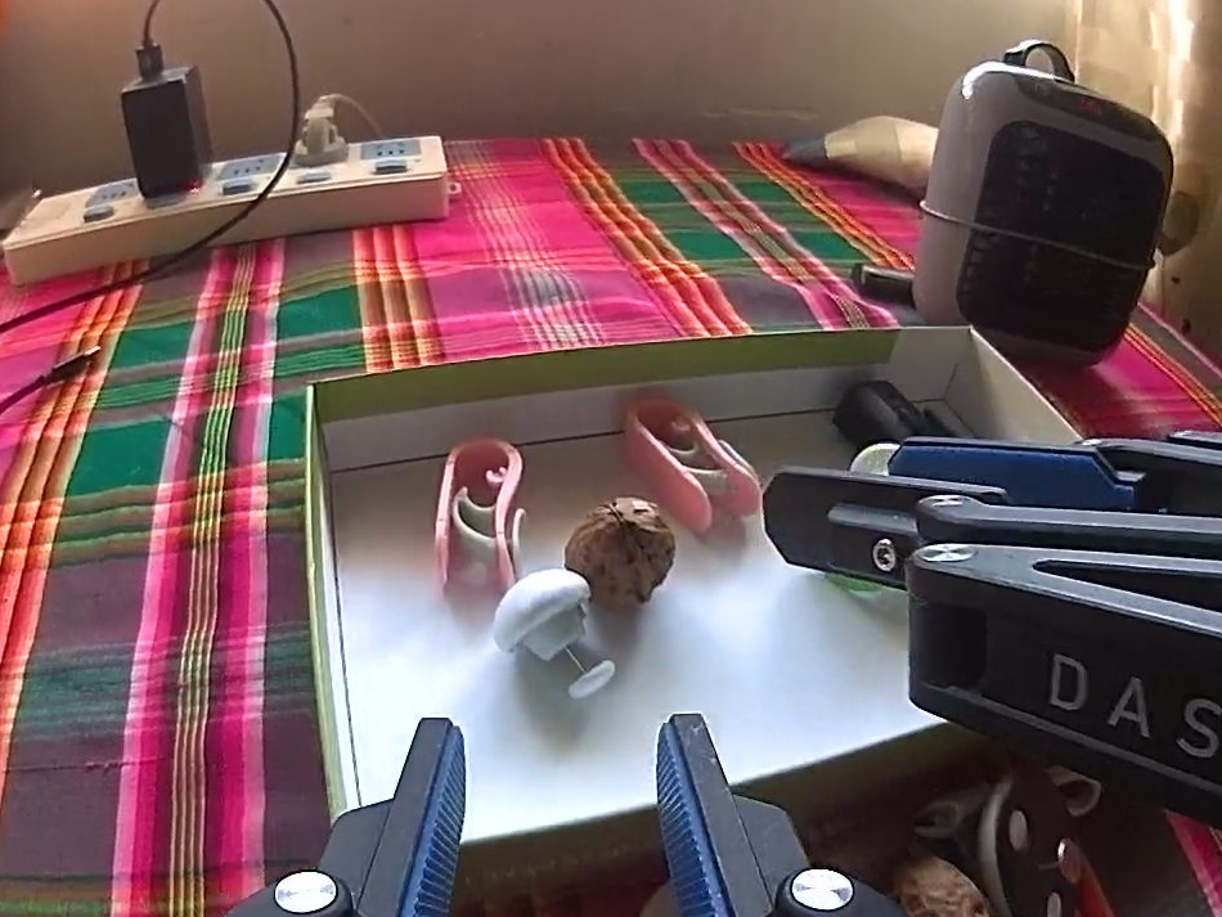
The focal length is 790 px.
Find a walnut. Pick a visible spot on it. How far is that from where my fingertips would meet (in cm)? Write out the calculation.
Where the fingertips would meet: pixel (554, 744), depth ≈ 13.1 cm
Walnut: pixel (620, 552), depth ≈ 19.2 cm
Forward = object depth - fingertip depth = 19.2 - 13.1 = 6.1 cm
Right of the fingertips ≈ 1.6 cm
Down from the fingertips ≈ -3.1 cm
Straight-line distance = √(forward² + right² + down²) = √(6.1² + 1.6² + (-3.1)²) = 7.0 cm
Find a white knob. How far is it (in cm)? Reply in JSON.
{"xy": [546, 616], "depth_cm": 18.3}
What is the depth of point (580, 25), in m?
0.500
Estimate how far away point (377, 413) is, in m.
0.233
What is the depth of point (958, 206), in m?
0.281
